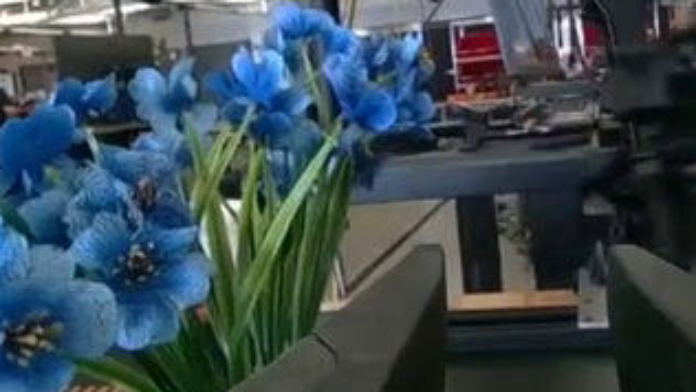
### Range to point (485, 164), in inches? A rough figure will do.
40 in

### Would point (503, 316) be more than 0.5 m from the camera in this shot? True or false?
True

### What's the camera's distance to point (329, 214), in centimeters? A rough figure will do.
27 cm

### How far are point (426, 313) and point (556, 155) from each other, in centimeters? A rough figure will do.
95 cm

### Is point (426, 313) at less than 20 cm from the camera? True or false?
True

